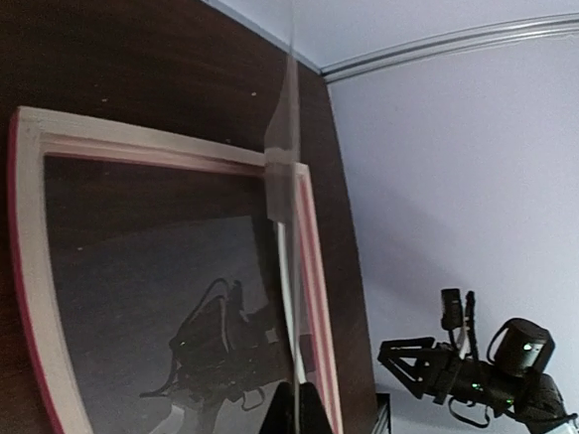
Q1. Who is nearer to the camera, pixel (159, 409) or pixel (310, 62)?
A1. Pixel (159, 409)

Q2. How far off is pixel (516, 237) from pixel (310, 62)? (Unit: centimeters) No need to be exact.
A2. 50 centimetres

Q3. Of pixel (35, 125) and pixel (305, 41), which lies nearer to the camera?
A3. Pixel (35, 125)

Q4. Range to pixel (112, 235)? (Unit: centimeters) No need to be exact.
A4. 19 centimetres

Q5. Which object lies further away from the lens, pixel (227, 20) or pixel (516, 237)?
A5. Pixel (516, 237)

Q6. Give an estimate of the distance between pixel (159, 409) and pixel (305, 41). (Unit: centimeters) No need to be exact.
A6. 54 centimetres

Q7. Taking depth into account, what's the distance between pixel (112, 235) and pixel (227, 20)? (Unit: centimeters) No need to be exact.
A7. 28 centimetres

